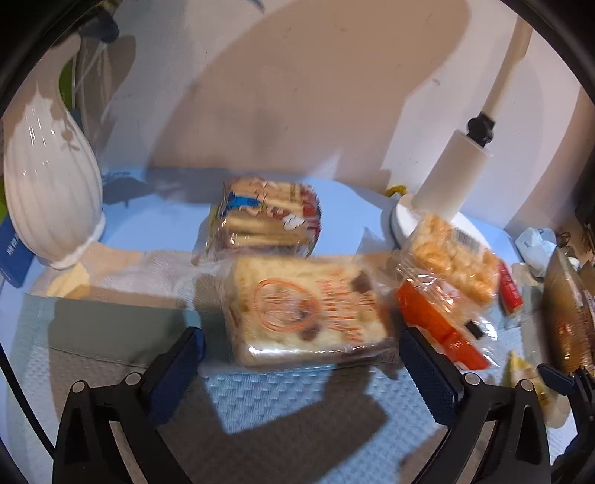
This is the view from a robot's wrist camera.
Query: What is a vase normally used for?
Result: Holding flowers
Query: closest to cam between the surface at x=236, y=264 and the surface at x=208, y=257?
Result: The surface at x=236, y=264
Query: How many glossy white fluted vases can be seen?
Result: One
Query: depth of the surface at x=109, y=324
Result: 94 millimeters
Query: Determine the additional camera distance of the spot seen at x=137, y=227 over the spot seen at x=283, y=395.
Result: 57 millimeters
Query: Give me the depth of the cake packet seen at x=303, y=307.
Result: 94 millimeters
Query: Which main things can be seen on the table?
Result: A white vase, several wrapped food packets, a cloth and a white cylinder on a stand
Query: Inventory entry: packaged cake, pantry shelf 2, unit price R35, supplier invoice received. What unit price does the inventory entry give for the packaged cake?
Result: The unit price given for the packaged cake is R35.
